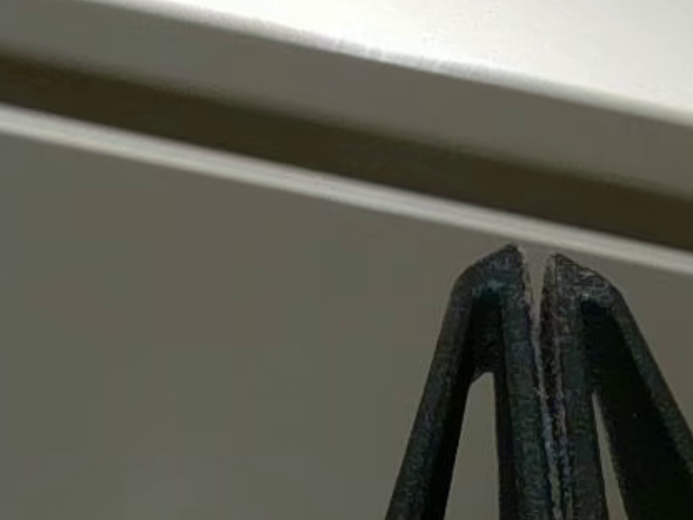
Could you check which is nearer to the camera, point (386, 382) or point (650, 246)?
Point (650, 246)
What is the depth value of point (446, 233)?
30.7 cm
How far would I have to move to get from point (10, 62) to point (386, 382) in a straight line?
15.2 cm
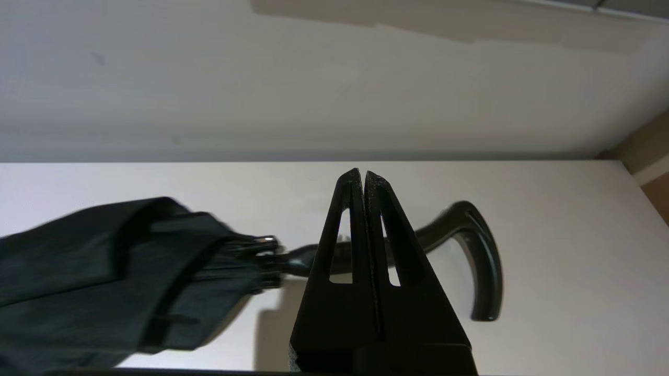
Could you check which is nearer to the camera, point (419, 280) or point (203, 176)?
Point (419, 280)
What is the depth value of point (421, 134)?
38.0 cm
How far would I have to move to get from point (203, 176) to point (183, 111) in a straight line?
5.8 cm
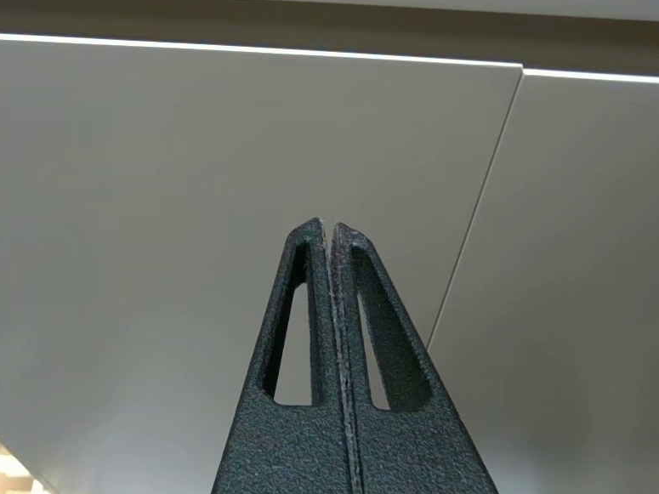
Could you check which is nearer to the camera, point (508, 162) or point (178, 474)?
Point (508, 162)
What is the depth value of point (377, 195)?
35.9 cm
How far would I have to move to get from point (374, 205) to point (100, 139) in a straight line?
18.0 cm
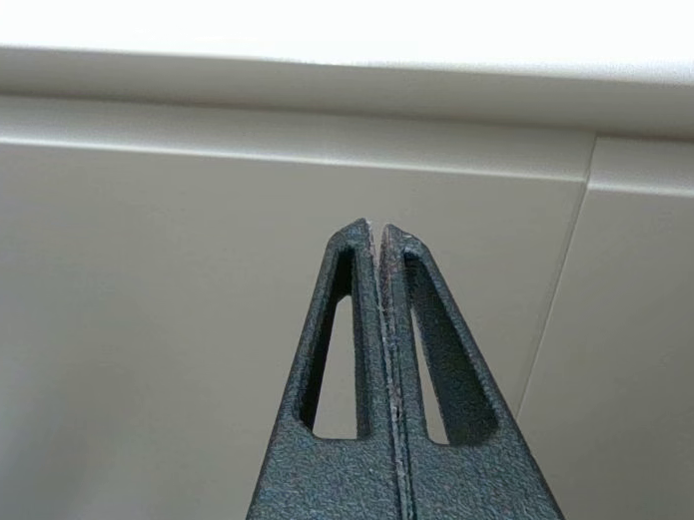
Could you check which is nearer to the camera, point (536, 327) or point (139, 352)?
Point (536, 327)
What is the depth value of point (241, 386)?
45.7 cm
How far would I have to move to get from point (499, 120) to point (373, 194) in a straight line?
7.2 cm
